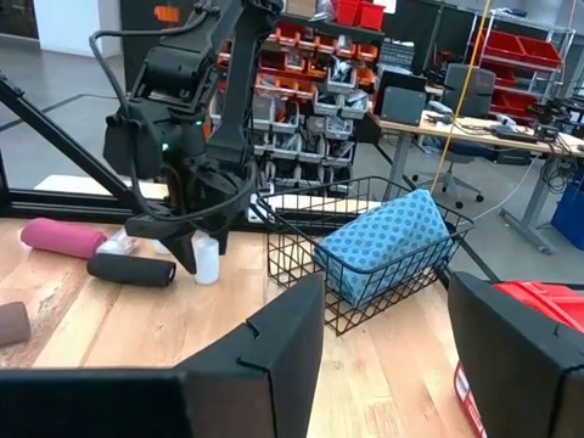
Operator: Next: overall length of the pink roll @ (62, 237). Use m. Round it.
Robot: 0.11
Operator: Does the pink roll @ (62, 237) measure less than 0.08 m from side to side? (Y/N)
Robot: Y
